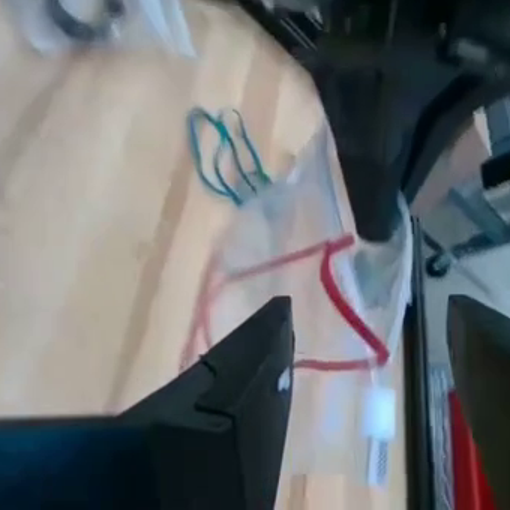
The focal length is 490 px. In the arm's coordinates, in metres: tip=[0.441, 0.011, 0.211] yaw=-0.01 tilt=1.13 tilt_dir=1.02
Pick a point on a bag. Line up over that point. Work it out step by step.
Bag: at (339, 428)
Going straight down, the gripper lands at: (12, 426)
Gap right in the image ≈ 0.260 m
Gap up in the image ≈ 0.031 m
Image right, in the arm's axes = (cos(yaw), sin(yaw)) = (cos(-0.01), sin(-0.01)) = (1.000, -0.010)
Image up, in the arm's axes = (-sin(yaw), cos(yaw)) = (0.010, 1.000)
Move = gap right * image right + gap up * image up = 0.260 * (1.000, -0.010) + 0.031 * (0.010, 1.000) = (0.260, 0.028) m
Target = tip + move = (0.441, 0.011) + (0.260, 0.028) = (0.701, 0.039) m
Distance to move = sqrt(0.260^2 + 0.028^2) = 0.262 m
Lined up to begin with (within 0.02 m)? 0.262 >= 0.02, so no
